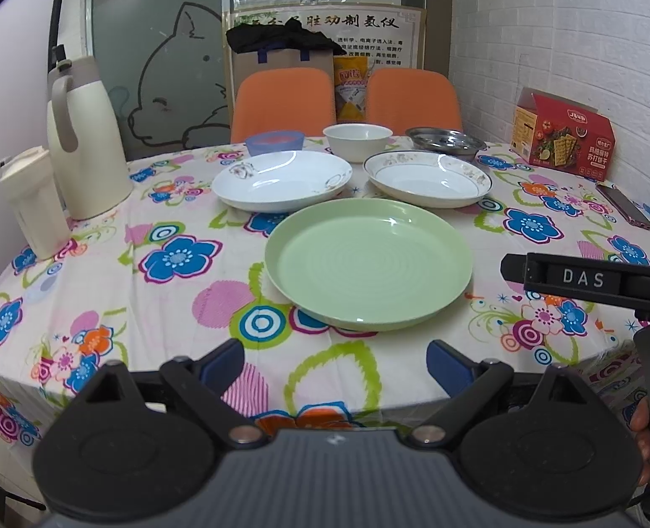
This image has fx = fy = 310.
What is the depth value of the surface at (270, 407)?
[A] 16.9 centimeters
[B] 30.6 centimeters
[A] 16.9 centimeters

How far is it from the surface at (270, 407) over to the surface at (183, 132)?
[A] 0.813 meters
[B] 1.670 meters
[B] 1.670 meters

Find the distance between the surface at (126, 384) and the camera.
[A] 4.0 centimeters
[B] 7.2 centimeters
[B] 7.2 centimeters

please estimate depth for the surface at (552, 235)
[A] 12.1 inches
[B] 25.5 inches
[A] 12.1 inches

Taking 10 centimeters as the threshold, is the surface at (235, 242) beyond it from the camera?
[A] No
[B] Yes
[B] Yes

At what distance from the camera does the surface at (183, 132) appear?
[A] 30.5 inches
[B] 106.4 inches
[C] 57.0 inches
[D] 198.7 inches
[C] 57.0 inches

